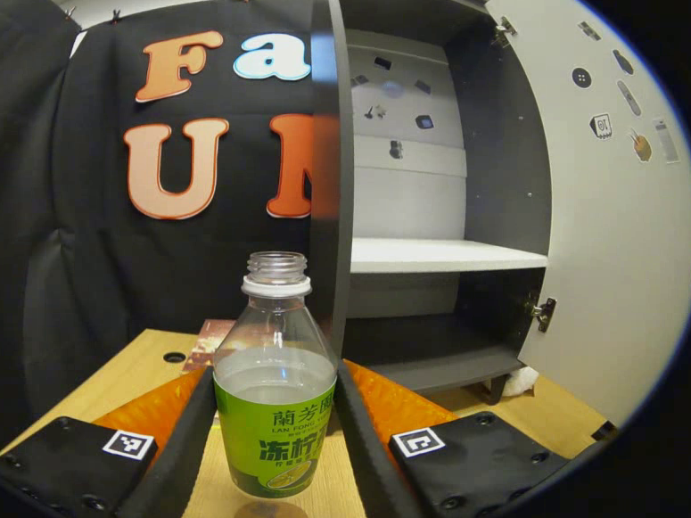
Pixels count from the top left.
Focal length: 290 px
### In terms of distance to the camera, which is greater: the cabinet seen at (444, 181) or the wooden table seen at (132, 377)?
The cabinet is more distant.

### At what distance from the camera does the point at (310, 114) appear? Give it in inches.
It's roughly 26.0 inches from the lens.

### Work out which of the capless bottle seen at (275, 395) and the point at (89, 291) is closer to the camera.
Closer: the capless bottle seen at (275, 395)

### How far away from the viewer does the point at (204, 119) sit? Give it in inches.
Roughly 23.9 inches from the viewpoint.

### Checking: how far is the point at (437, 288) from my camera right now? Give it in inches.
About 24.9 inches from the camera.

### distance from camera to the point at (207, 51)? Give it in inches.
Roughly 22.1 inches.

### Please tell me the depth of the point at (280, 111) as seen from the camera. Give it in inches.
25.4 inches or so.

